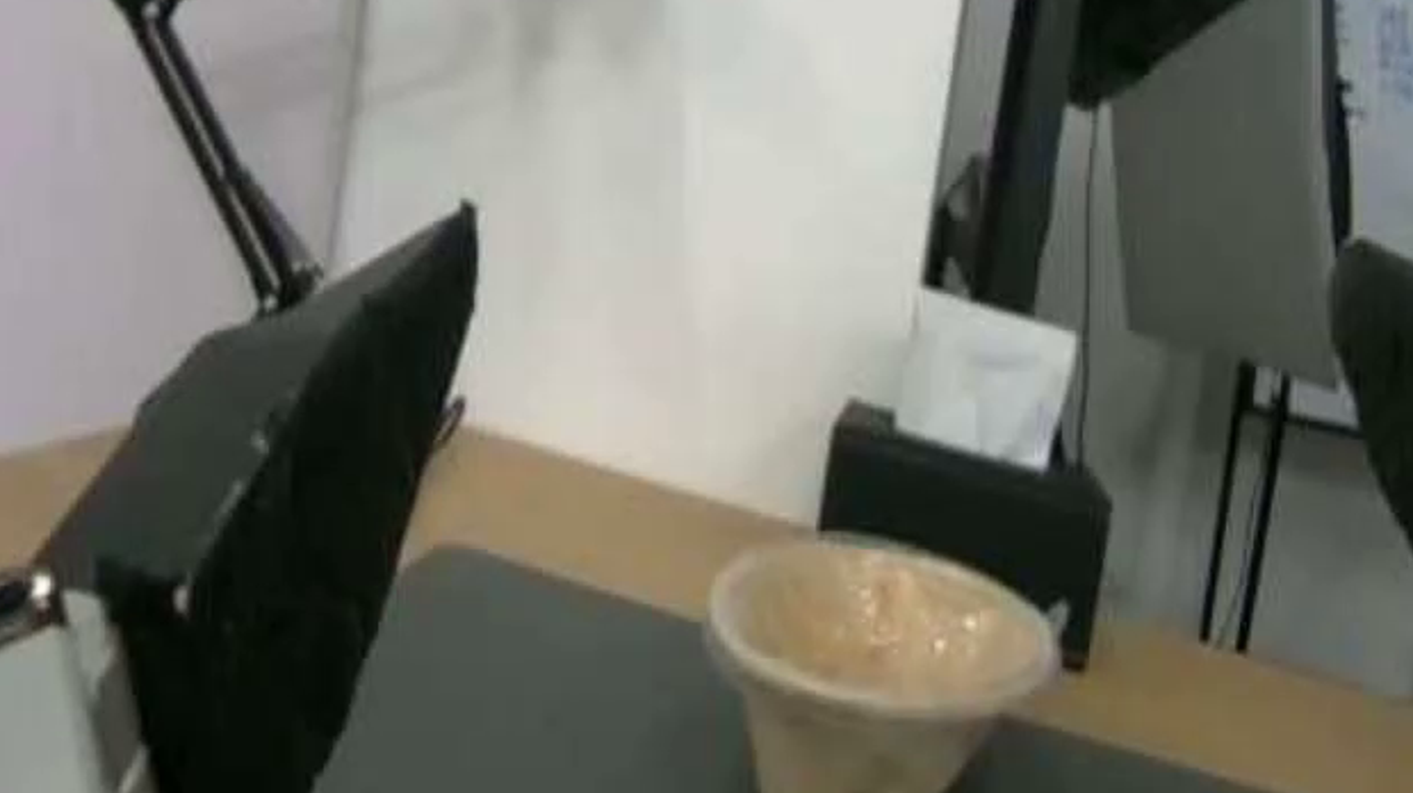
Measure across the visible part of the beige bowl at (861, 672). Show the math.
Actual size ≈ 13.0 cm
Opposite edges: (739, 559), (962, 765)
Size in the image = √((962 − 739)² + (765 − 559)²) = 304 px
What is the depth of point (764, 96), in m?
0.95
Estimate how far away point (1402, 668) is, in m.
2.91
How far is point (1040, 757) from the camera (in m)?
0.61
